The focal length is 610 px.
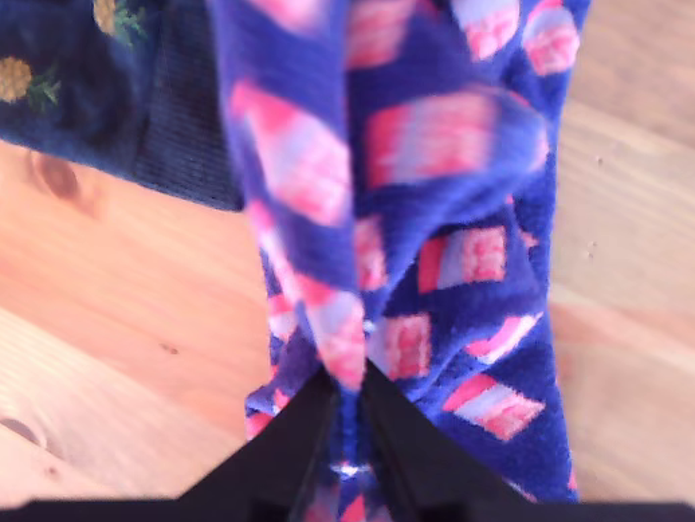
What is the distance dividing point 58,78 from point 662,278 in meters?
0.18

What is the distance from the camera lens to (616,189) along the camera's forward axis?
16.2 cm

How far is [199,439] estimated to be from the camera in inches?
8.21

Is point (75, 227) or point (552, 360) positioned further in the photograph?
point (75, 227)

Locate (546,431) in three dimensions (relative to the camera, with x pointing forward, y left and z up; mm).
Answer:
(167, -54, -46)

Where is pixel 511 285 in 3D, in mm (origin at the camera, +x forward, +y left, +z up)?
(152, -41, -6)

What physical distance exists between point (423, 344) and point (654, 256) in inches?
2.63

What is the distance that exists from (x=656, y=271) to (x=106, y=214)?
16.8cm

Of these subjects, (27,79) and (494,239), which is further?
(27,79)

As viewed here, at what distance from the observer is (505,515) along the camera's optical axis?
56mm

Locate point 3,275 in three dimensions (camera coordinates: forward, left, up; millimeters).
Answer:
(216, 122, -5)

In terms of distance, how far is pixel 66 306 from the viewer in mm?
212

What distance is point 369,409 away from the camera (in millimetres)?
105

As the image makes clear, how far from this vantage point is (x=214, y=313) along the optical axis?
198mm

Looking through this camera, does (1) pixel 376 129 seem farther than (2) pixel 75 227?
No

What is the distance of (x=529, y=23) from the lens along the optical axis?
146 millimetres

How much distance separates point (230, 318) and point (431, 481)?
125 millimetres

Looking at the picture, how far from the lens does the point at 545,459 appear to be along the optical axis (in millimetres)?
167

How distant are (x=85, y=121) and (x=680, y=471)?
0.20 metres

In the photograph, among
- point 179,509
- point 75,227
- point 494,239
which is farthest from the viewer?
point 75,227

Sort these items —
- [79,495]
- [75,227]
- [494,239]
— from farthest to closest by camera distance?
[79,495] > [75,227] > [494,239]

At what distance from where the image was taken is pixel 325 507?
10.2 centimetres

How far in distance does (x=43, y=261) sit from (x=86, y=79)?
6.7 centimetres
